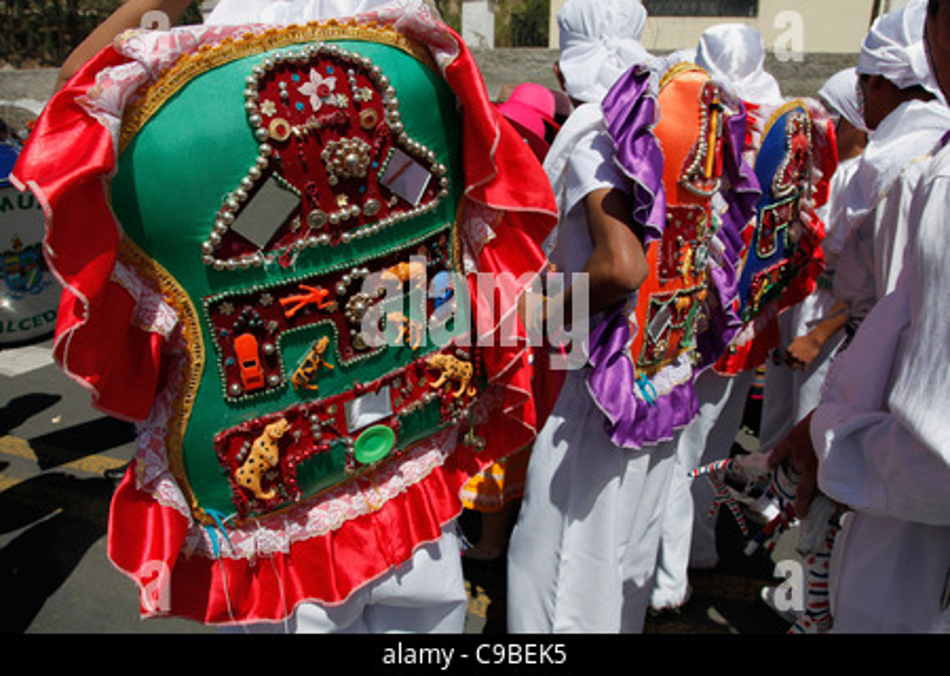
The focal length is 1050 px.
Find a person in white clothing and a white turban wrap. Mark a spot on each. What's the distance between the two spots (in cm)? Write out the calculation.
Person in white clothing: at (714, 387), depth ≈ 264.1 cm
White turban wrap: at (737, 62), depth ≈ 255.3 cm
Gap across the image ≈ 79.4 cm
Depth gap = 264.1 − 255.3 = 8.8 cm
Distance = √(gap across the image² + depth gap²) = √(79.4² + 8.8²) = 79.9 cm
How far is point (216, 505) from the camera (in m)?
1.556
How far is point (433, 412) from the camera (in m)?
1.724
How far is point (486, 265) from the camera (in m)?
1.701
